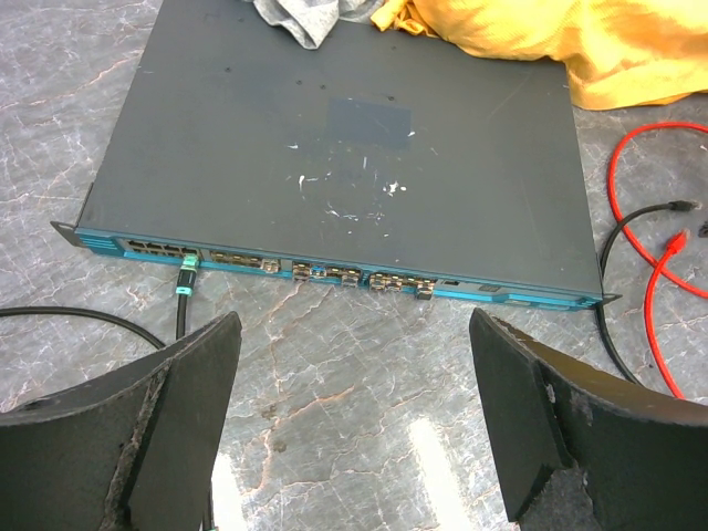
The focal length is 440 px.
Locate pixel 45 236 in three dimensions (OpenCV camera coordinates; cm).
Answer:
(-26.9, -2.7, 36.6)

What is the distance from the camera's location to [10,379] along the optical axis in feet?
1.052

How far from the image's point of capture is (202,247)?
340 mm

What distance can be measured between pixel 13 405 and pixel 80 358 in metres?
0.051

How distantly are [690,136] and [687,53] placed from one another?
10.1cm

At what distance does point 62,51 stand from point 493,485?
1.912 ft

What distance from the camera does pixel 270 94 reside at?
408 millimetres

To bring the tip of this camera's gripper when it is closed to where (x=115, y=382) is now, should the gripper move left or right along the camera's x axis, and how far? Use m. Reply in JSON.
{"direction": "left", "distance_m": 0.048}

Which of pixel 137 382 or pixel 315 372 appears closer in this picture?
pixel 137 382

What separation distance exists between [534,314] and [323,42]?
34.5 cm

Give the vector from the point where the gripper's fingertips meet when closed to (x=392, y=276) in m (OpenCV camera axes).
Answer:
(0.029, -0.011, 0.221)

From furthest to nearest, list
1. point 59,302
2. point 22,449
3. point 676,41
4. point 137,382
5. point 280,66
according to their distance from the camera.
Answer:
point 676,41, point 280,66, point 59,302, point 137,382, point 22,449

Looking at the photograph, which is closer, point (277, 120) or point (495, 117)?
point (277, 120)

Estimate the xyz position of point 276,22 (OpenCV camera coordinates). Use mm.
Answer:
(-85, -246, 431)

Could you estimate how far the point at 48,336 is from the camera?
13.22 inches

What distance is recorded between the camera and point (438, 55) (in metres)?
0.461

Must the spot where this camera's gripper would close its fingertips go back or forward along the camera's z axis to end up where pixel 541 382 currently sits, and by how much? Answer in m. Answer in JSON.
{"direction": "back", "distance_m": 0.058}

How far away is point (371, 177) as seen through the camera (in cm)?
38.9

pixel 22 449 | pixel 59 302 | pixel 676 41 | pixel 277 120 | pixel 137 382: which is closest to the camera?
pixel 22 449

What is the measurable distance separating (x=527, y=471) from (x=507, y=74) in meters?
0.464

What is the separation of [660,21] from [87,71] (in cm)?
59.5

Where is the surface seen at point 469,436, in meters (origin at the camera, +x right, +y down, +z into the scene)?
(0.090, 0.140, 0.356)

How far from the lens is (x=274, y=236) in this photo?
1.156 feet

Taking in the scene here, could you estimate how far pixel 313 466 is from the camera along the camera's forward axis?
0.330 m

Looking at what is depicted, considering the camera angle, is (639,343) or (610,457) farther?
(639,343)

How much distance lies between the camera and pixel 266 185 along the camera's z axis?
0.370 meters

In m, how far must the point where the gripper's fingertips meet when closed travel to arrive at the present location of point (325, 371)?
0.222
